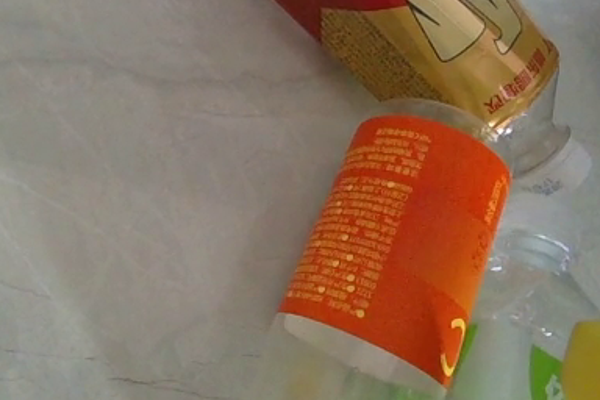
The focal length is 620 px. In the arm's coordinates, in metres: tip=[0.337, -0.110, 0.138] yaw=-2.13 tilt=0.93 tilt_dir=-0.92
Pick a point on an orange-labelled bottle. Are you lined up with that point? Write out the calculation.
Orange-labelled bottle: pixel (400, 232)
Where the gripper would land if it went straight down: (91, 366)
Offset right in the picture ≈ 0.080 m
Offset up in the picture ≈ 0.038 m
Picture right, in the arm's axes = (cos(yaw), sin(yaw)) = (cos(-2.13), sin(-2.13)) = (-0.531, -0.848)
Picture up, in the arm's axes = (-sin(yaw), cos(yaw)) = (0.848, -0.531)
Move = offset right · picture right + offset up · picture up = 0.080 · (-0.531, -0.848) + 0.038 · (0.848, -0.531) = (-0.010, -0.088) m
Goal = tip + move = (0.337, -0.110) + (-0.010, -0.088) = (0.327, -0.198) m
Distance to move = √((-0.010)² + (-0.088)²) = 0.089 m
Lined up (within 0.02 m)? 0.089 ≥ 0.02, so no
